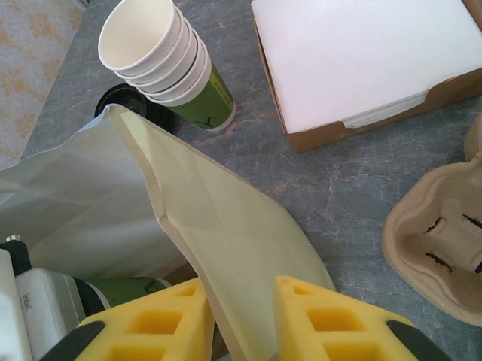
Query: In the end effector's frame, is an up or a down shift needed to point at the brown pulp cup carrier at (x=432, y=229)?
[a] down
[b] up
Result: [a]
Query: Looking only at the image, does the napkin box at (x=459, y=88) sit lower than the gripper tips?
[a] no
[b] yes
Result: [a]
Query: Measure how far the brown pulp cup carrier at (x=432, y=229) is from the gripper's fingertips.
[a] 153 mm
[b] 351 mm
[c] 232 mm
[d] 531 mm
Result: [c]
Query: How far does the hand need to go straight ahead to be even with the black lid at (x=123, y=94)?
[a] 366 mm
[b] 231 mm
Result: [a]
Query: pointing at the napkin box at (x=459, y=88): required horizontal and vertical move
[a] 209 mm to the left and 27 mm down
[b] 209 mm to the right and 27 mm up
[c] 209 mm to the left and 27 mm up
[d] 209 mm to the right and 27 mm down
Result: [b]
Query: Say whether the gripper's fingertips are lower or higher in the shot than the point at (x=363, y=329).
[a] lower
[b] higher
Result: [b]
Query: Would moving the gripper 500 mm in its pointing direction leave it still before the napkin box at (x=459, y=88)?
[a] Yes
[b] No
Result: [b]
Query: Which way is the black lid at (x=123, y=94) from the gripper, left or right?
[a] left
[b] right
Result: [a]
